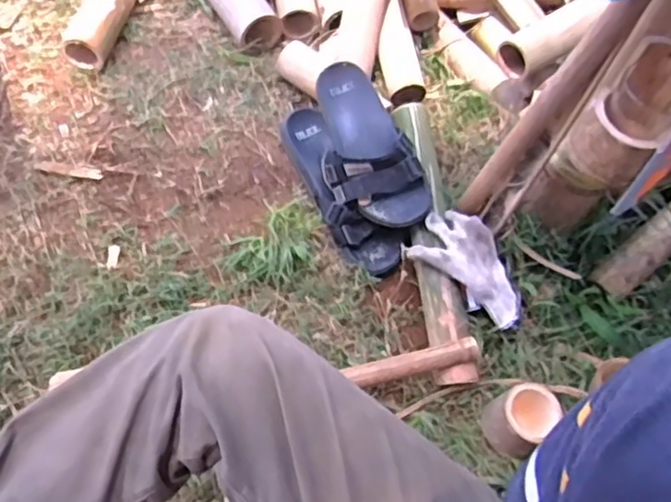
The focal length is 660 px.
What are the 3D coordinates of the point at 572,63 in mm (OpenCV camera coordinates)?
(249, -197, 686)

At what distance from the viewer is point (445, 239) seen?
885 mm

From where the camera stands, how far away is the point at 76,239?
89.7 cm

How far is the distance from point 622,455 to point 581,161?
1.697 feet

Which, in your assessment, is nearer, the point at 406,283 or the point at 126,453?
the point at 126,453

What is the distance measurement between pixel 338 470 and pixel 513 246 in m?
0.532

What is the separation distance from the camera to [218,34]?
110.9 centimetres

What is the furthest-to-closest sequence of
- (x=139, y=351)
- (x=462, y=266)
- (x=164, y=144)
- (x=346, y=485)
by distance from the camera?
(x=164, y=144) → (x=462, y=266) → (x=139, y=351) → (x=346, y=485)

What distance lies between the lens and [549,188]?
91.7 cm

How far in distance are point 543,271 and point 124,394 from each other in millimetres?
629

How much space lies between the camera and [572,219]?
944 mm

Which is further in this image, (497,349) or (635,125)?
(497,349)

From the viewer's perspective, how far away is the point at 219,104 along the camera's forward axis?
3.379ft

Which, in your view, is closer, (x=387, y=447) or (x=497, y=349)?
(x=387, y=447)

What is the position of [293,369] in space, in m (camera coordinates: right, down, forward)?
(-0.032, 0.091, 0.508)

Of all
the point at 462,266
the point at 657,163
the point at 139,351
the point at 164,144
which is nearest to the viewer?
the point at 139,351

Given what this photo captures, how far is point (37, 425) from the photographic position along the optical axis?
21.94 inches

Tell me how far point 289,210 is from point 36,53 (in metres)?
0.520

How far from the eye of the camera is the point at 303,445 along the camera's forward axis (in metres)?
0.496

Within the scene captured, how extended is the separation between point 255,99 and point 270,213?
221 mm

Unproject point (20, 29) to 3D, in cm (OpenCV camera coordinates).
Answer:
(-53.1, -37.4, 108.9)

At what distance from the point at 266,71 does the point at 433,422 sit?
60.9 cm

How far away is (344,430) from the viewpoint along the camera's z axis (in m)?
0.511
